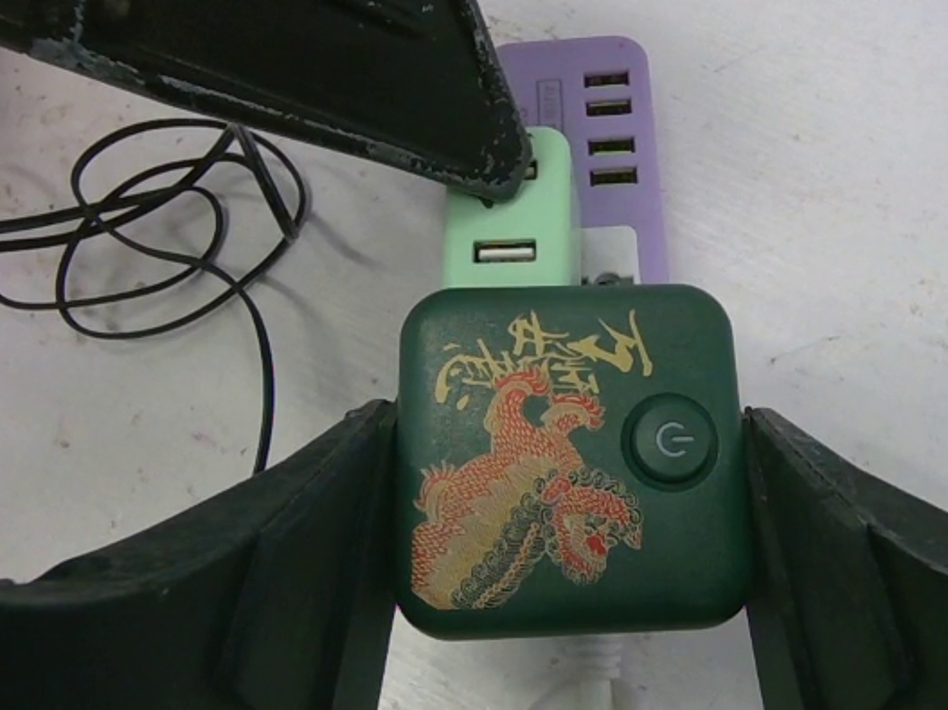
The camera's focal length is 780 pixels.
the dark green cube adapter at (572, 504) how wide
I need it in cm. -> 5.4
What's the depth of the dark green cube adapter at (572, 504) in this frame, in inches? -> 4.7
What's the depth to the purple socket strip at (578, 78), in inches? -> 8.7
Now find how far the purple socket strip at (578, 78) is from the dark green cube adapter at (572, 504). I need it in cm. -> 14.1
